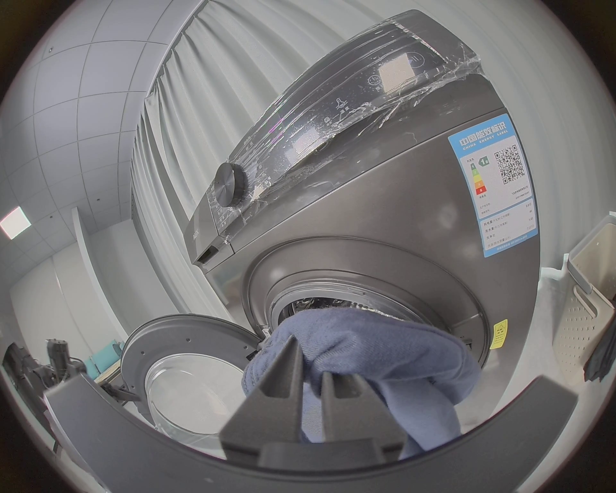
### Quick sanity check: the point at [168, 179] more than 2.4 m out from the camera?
no

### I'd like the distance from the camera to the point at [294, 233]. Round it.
Roughly 20 cm from the viewpoint.

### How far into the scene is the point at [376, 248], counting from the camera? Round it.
The depth is 16 cm.

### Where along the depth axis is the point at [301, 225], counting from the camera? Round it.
Roughly 19 cm.

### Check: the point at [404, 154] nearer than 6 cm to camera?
no

